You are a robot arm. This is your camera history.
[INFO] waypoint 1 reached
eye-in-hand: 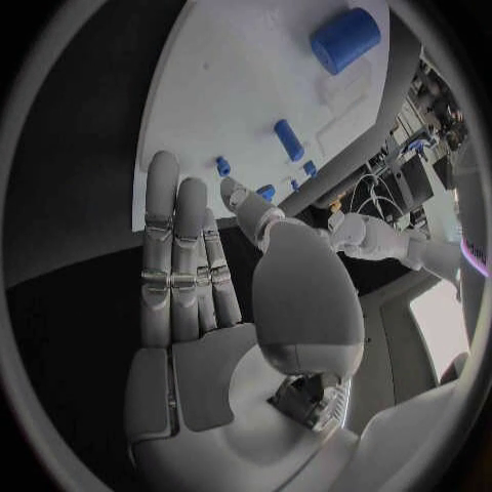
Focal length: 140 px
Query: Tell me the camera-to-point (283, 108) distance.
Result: 11.7 cm
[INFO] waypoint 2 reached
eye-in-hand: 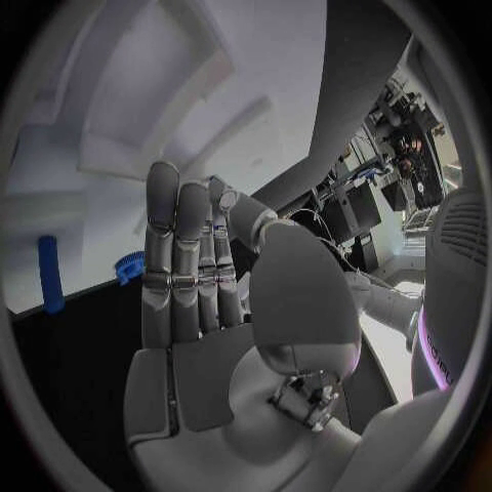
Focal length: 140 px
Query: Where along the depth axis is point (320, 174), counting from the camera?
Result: 37.9 cm
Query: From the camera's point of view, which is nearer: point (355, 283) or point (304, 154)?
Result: point (304, 154)
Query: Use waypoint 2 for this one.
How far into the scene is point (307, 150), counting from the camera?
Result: 18.3 cm
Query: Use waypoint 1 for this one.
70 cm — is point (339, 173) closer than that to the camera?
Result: yes
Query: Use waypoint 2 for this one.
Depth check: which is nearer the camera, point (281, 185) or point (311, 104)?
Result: point (311, 104)
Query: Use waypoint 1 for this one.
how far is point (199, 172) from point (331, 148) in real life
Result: 27.5 cm
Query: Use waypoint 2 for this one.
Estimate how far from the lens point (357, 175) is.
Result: 79.9 cm
